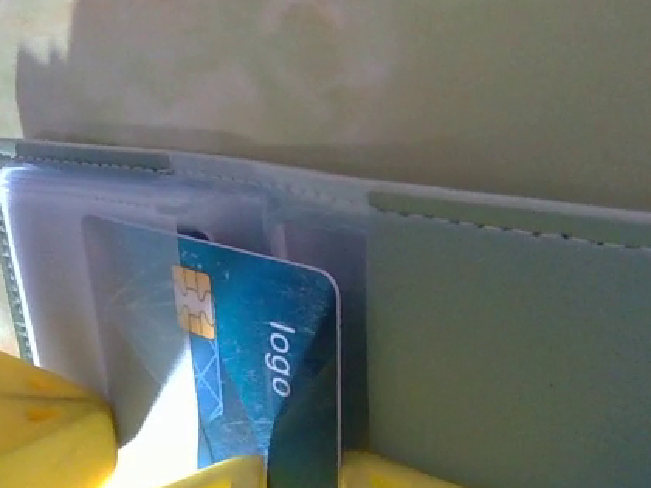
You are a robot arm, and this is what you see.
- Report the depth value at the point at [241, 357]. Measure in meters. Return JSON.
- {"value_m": 0.089}
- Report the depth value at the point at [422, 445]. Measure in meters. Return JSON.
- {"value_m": 0.087}
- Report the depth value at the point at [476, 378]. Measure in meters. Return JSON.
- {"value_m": 0.080}
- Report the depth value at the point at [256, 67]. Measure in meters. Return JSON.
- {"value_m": 0.088}
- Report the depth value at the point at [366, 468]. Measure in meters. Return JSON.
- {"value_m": 0.083}
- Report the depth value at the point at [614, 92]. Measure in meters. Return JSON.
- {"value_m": 0.063}
